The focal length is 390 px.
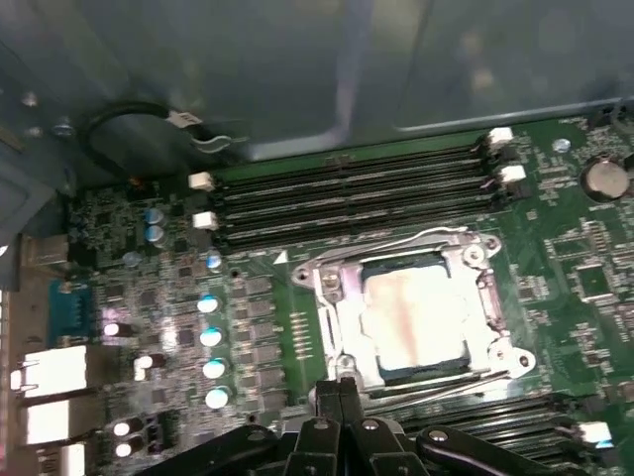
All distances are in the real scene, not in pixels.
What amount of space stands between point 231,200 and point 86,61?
0.09 metres

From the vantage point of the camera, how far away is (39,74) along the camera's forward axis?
12.8 centimetres

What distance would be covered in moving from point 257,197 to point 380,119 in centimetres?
7.2

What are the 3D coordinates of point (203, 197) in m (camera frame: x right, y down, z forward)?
(-0.052, -0.021, 0.183)

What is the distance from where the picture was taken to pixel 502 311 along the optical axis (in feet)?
0.61

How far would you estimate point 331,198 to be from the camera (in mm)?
199

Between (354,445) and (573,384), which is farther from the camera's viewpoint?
(573,384)

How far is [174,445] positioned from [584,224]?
0.22m

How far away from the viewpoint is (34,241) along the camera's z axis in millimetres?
169

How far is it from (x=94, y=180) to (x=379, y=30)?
6.00 inches

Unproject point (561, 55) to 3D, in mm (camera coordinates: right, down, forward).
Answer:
(103, -79, 163)

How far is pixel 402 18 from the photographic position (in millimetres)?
131

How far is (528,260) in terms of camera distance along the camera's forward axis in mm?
192

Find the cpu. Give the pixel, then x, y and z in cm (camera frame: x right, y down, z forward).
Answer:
(410, 318), at (4.3, 3.5, 17.7)

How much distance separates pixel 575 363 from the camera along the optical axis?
0.18 meters

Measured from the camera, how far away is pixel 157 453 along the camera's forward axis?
0.17 m

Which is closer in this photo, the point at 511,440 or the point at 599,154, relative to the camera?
the point at 511,440
